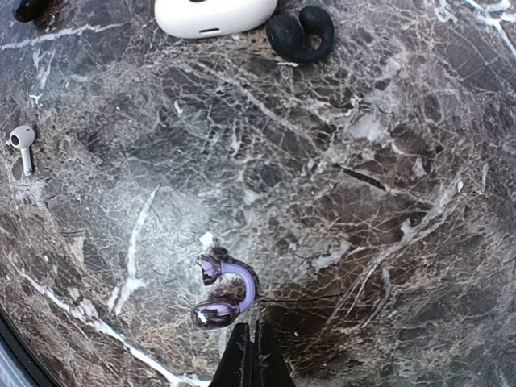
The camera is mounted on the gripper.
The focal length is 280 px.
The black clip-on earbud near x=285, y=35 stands 15 mm high.
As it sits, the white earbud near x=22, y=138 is 16 mm tall.
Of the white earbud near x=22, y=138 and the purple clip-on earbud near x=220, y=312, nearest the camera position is the purple clip-on earbud.
